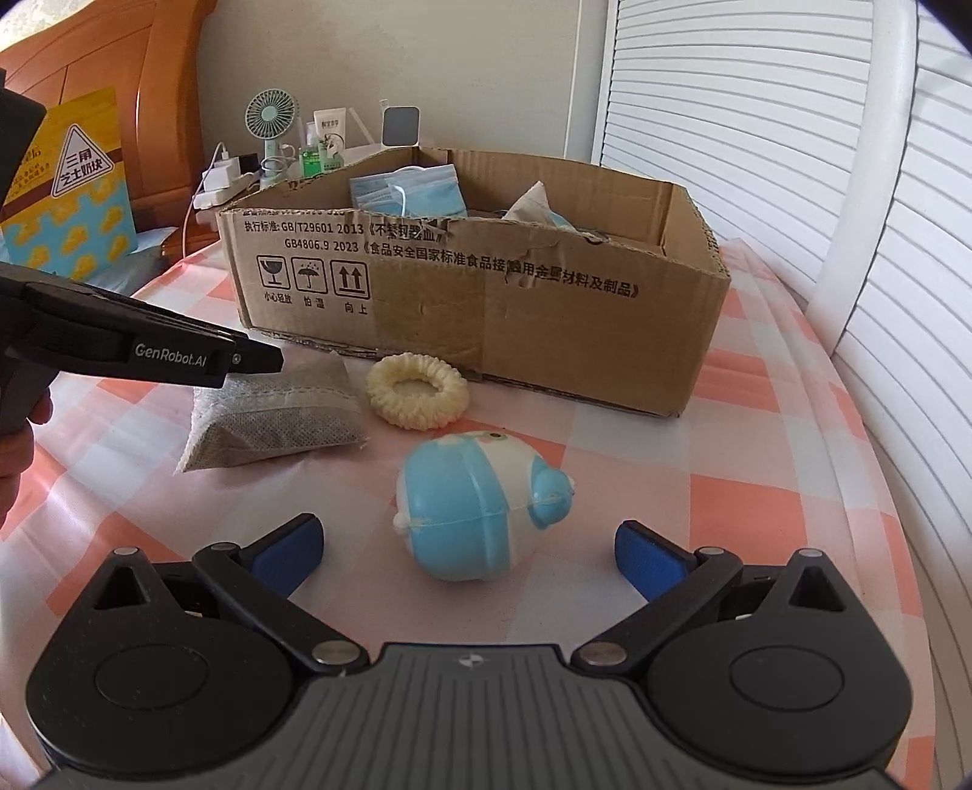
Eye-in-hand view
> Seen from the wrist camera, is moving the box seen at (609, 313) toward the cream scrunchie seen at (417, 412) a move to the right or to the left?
left
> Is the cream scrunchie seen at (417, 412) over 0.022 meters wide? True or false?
true
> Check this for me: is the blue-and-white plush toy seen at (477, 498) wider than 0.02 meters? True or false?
true
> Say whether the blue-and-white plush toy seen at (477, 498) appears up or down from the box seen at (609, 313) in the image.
down
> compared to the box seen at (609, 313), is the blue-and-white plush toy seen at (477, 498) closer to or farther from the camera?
closer
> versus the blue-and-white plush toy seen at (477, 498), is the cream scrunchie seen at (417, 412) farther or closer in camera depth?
farther
